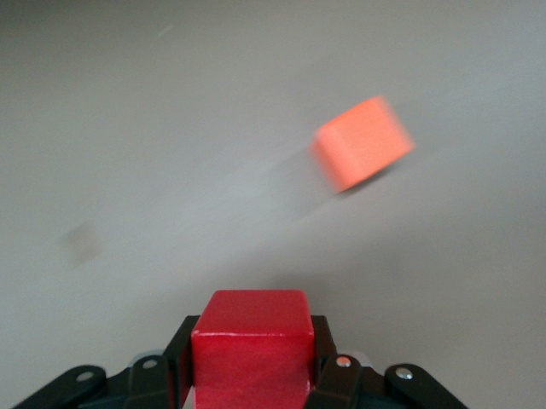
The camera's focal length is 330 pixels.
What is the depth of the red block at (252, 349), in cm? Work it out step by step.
Real span: about 4.8 cm
Edge pixels: (192, 349), (313, 349)
Span in pixels = 313 - 192 = 121 px
Distance = focal length * real span / span in pixels = 330 * 4.8 / 121 = 13.1 cm
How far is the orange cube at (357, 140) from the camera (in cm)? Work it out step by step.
Real span: about 5.3 cm
Edge pixels: (341, 114), (377, 170)
Span in pixels = sqrt((377 - 341)^2 + (170 - 114)^2) = 67 px
Distance = focal length * real span / span in pixels = 330 * 5.3 / 67 = 26.1 cm
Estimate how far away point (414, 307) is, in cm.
28.9
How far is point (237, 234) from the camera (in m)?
0.285
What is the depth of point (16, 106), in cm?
28.2
